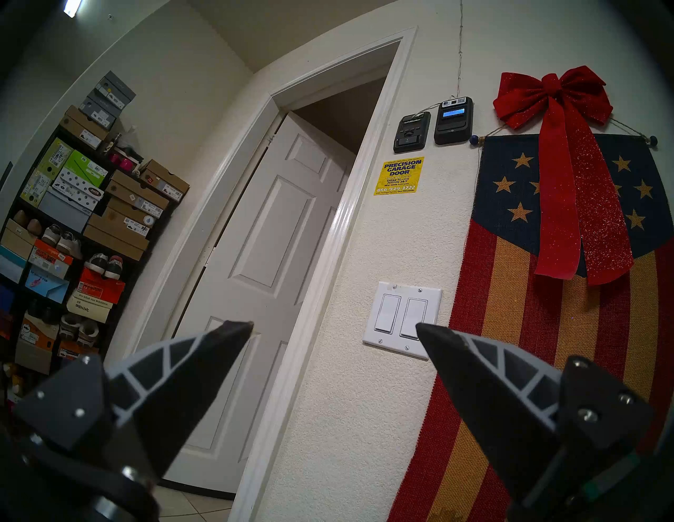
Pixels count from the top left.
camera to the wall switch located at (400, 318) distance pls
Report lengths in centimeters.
~41.5 centimeters
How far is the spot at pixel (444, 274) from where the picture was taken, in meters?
~0.419 meters
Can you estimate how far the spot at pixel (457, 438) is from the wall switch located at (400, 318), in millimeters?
~187 millimeters
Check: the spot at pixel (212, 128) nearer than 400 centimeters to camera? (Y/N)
Y
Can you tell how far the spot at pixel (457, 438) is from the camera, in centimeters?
~29.3 centimeters
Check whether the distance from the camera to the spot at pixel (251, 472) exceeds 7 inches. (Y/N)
Y
